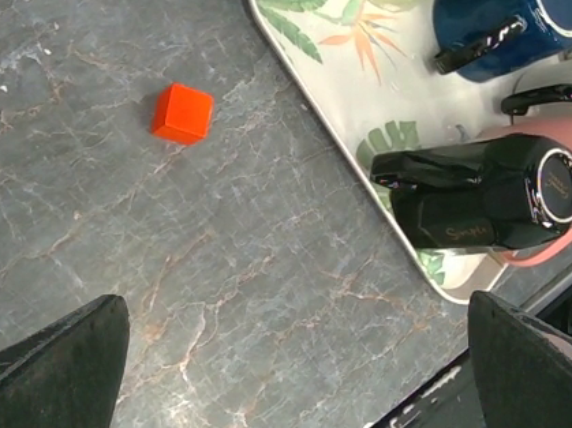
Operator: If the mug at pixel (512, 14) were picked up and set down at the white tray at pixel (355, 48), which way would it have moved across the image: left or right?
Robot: left
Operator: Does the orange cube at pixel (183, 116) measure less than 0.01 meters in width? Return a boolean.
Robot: False
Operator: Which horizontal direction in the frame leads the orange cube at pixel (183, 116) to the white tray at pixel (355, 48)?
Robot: right
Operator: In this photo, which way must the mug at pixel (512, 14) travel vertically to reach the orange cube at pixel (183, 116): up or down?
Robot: down
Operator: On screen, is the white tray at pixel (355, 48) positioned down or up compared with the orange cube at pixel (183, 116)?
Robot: up
